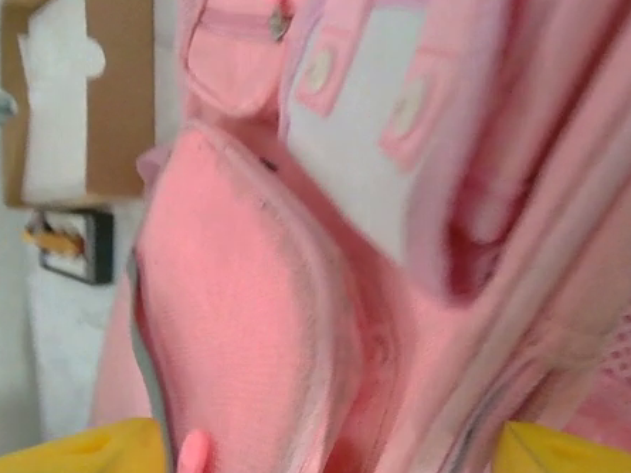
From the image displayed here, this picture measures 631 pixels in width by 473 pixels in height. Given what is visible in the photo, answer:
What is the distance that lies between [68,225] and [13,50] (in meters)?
0.201

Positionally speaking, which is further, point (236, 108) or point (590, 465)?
point (236, 108)

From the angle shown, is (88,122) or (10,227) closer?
(88,122)

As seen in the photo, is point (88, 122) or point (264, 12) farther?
point (88, 122)

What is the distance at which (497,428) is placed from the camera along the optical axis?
0.091 m

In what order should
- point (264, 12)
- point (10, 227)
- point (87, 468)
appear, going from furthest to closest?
point (10, 227) → point (264, 12) → point (87, 468)

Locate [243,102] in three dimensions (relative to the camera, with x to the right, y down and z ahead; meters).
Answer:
(-0.032, -0.059, 0.245)

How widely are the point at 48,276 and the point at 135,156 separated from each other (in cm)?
27.8

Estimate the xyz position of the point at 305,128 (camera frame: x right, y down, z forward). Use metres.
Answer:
(-0.003, -0.033, 0.170)

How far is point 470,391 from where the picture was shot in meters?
0.091

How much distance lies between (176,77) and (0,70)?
0.264 metres

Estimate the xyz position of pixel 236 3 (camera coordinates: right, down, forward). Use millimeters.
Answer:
(-37, -109, 260)

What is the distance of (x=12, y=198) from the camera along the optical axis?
22.65 inches

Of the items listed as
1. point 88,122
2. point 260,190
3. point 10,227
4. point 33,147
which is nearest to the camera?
point 260,190

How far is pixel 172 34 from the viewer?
43.8cm

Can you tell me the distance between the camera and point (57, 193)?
506 mm

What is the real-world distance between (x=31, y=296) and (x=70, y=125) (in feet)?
0.966

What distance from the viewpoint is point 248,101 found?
241 mm

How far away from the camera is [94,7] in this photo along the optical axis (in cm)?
42.5

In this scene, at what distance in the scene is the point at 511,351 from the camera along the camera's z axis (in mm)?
88

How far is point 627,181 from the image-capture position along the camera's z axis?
3.13 inches

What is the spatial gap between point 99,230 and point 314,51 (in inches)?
15.82

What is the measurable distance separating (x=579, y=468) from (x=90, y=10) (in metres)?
0.453
